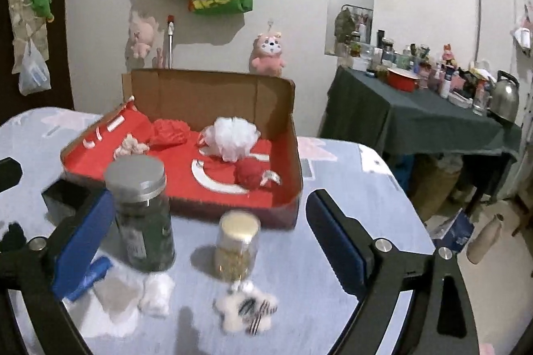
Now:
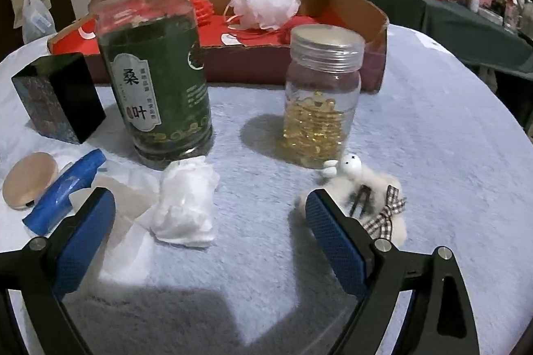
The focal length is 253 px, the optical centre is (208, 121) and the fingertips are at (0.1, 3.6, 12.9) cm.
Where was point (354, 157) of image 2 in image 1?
[249, 284]
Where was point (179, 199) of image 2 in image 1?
[154, 295]
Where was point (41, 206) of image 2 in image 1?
[74, 286]
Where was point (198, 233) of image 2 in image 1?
[162, 311]
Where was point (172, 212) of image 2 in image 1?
[150, 301]
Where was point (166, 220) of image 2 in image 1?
[147, 304]
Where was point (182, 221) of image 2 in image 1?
[155, 306]
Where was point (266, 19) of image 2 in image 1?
[228, 152]
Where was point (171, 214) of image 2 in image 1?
[150, 303]
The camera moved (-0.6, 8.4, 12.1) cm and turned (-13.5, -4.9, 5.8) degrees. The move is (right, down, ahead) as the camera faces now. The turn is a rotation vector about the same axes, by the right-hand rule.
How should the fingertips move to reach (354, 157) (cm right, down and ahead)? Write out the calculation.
Same point in image 1: (249, 284)
Lens distortion: too large to triangulate
Estimated depth ≈ 12.0 cm
Right of the camera ≈ 8.0 cm
Down from the camera ≈ 2.0 cm
Offset = (right, down, depth) − fingertips = (8.0, 2.0, 12.0) − (0.1, 3.6, 12.9) = (7.9, -1.6, -0.9) cm
Would the fingertips close on that exact spot? no
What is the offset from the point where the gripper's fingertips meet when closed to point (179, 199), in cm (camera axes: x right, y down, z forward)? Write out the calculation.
Same point in image 1: (154, 295)
Lens distortion: too large to triangulate
Estimated depth ≈ 12.0 cm
Right of the camera = (x − centre x) × depth ÷ focal length = (179 − 208) × 12.0 ÷ 253 = -1.4 cm
Down from the camera = (y − centre y) × depth ÷ focal length = (199 − 121) × 12.0 ÷ 253 = 3.7 cm
Offset = (right, down, depth) − fingertips = (-1.4, 3.7, 12.0) − (0.1, 3.6, 12.9) = (-1.5, 0.1, -0.9) cm
Would the fingertips close on that exact spot? yes
